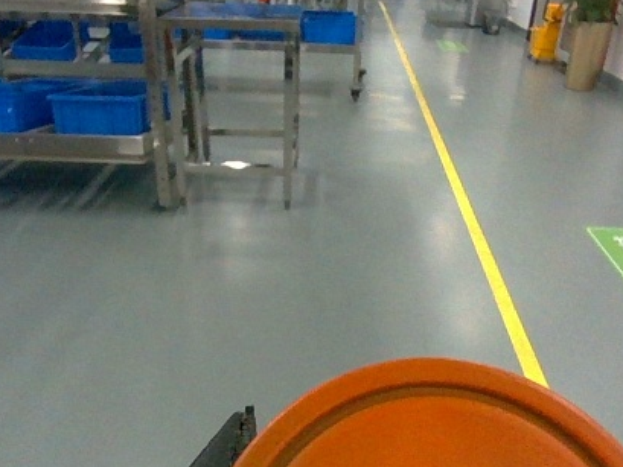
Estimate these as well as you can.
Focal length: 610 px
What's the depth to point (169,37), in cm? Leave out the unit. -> 246.1
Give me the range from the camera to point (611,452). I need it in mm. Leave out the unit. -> 64
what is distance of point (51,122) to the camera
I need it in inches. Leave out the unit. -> 107.4
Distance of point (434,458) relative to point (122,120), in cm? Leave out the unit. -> 251.5
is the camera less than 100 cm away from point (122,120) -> No
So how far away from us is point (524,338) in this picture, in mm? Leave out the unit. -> 1875
